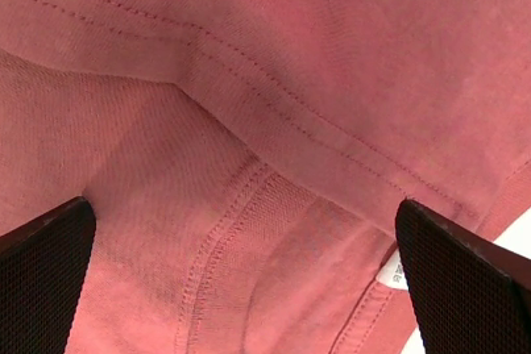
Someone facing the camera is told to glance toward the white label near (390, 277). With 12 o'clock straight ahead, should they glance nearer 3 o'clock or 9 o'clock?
9 o'clock

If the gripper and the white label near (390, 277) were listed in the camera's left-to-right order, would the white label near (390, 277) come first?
No

